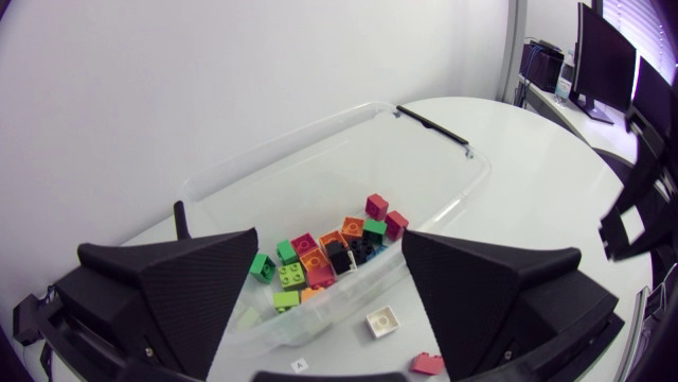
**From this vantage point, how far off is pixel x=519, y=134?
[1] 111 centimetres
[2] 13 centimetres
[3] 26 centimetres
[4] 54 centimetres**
4

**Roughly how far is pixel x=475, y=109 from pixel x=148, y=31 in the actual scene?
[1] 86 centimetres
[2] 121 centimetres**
1

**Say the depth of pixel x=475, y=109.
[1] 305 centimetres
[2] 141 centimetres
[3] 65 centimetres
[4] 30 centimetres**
3

